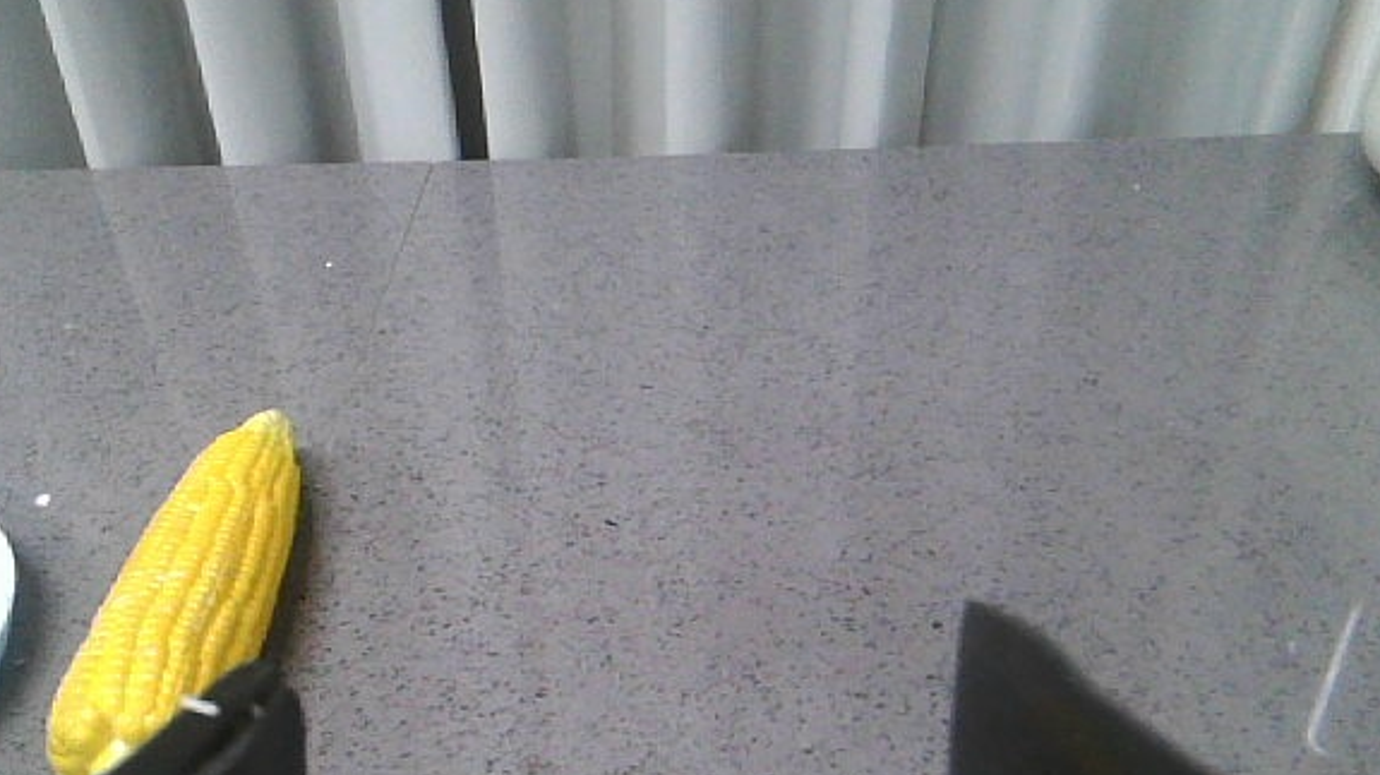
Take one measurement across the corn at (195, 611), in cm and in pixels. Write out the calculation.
Physical size ≈ 4.9 cm
Edge pixels: (123, 570), (261, 648)
Size in pixels = √((261 − 123)² + (648 − 570)²) = 159 px
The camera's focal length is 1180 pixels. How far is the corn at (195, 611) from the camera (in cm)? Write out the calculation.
Depth = focal length × physical size / size in pixels = 1180 × 4.9 / 159 = 36.4 cm
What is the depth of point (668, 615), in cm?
41.6
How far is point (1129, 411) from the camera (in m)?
0.504
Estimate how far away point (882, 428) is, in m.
0.501
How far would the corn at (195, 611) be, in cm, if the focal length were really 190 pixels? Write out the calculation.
Depth = focal length × physical size / size in pixels = 190 × 4.9 / 159 = 5.9 cm
